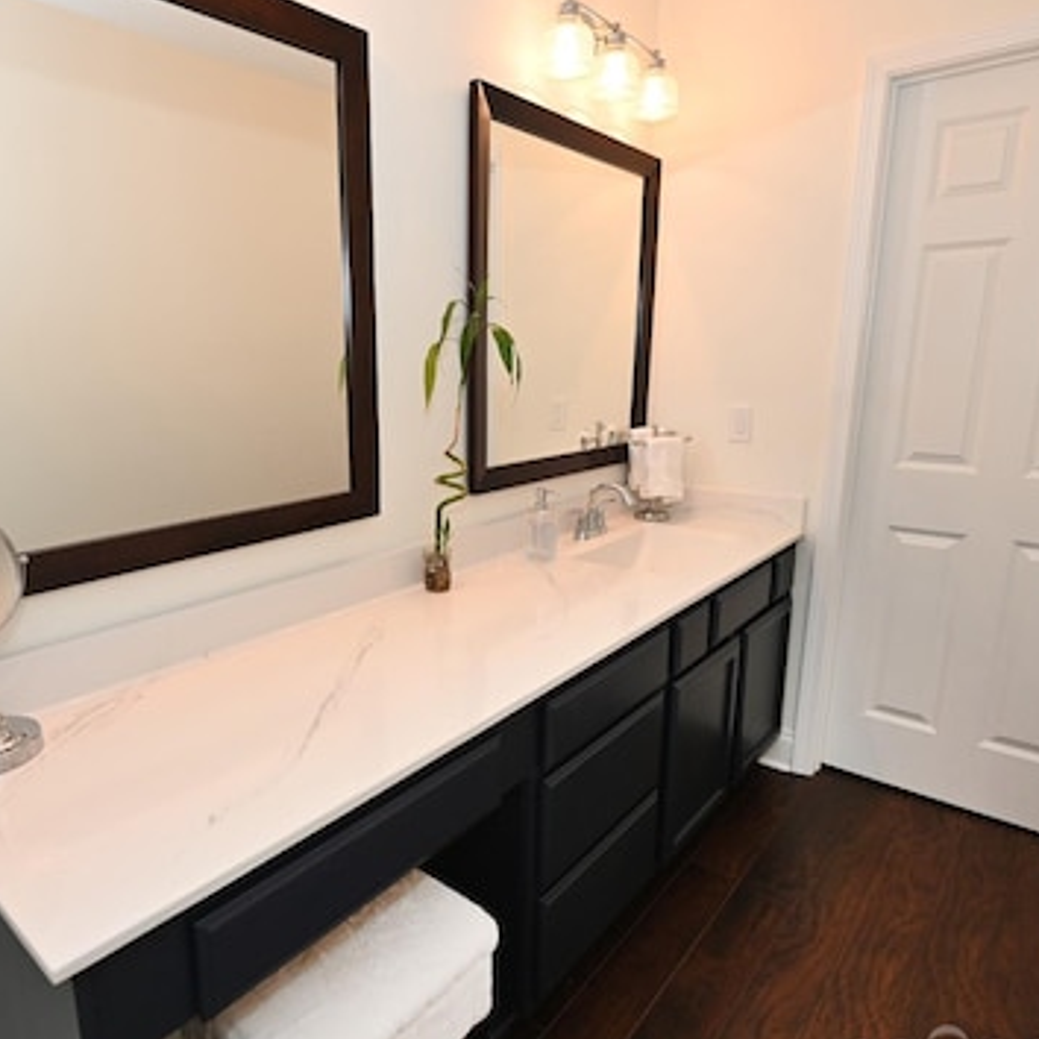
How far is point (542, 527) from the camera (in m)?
2.04
